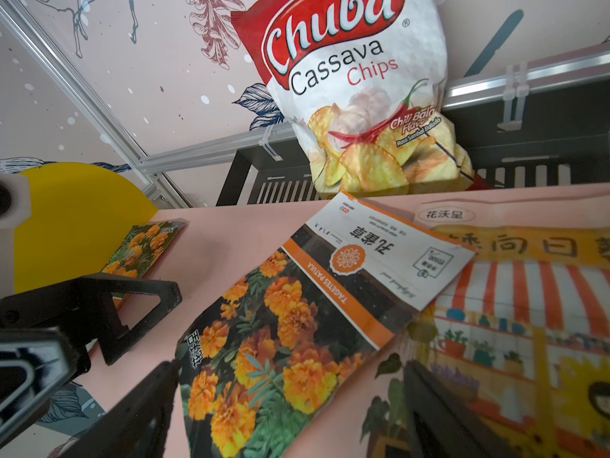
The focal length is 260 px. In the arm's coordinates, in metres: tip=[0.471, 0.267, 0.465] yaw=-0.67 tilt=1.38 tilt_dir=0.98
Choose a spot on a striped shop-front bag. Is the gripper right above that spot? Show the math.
Striped shop-front bag: pixel (553, 317)
Going straight down, the gripper lands at: (322, 412)
Error right in the picture ≈ 0.101 m
Error up in the picture ≈ 0.016 m
Picture right, in the arm's axes = (cos(yaw), sin(yaw)) = (cos(-0.67), sin(-0.67)) = (0.784, -0.621)
Picture up, in the arm's axes = (-sin(yaw), cos(yaw)) = (0.621, 0.784)
Move = error right × picture right + error up × picture up = 0.101 × (0.784, -0.621) + 0.016 × (0.621, 0.784) = (0.089, -0.050) m
New position = tip + move = (0.471, 0.267) + (0.089, -0.050) = (0.560, 0.217) m
Distance to move = √(0.089² + (-0.050)²) = 0.102 m
Lined up (within 0.02 m)? 0.102 ≥ 0.02, so no
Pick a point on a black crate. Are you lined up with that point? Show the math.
Black crate: pixel (553, 150)
Going straight down, the gripper lands at: (322, 412)
Error right in the picture ≈ 0.214 m
Error up in the picture ≈ 0.170 m
Picture right, in the arm's axes = (cos(yaw), sin(yaw)) = (cos(-0.67), sin(-0.67)) = (0.784, -0.621)
Picture up, in the arm's axes = (-sin(yaw), cos(yaw)) = (0.621, 0.784)
Move = error right × picture right + error up × picture up = 0.214 × (0.784, -0.621) + 0.170 × (0.621, 0.784) = (0.273, 0.000) m
New position = tip + move = (0.471, 0.267) + (0.273, 0.000) = (0.744, 0.267) m
Distance to move = √(0.273² + 0.000²) = 0.273 m
Lined up (within 0.02 m)? 0.273 ≥ 0.02, so no
